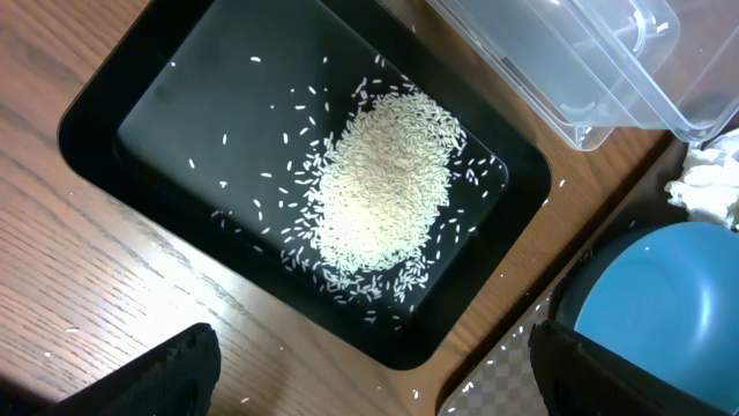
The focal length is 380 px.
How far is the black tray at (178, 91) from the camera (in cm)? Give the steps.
Physical span: about 27.7 cm
Edge pixels: (131, 28), (501, 259)
Span in pixels = sqrt((501 - 131)^2 + (259 - 28)^2) = 436 px
Depth = focal length * physical span / span in pixels = 380 * 27.7 / 436 = 24.1 cm
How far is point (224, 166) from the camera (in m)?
0.26
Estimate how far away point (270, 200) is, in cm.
26.6
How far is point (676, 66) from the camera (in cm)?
28.1
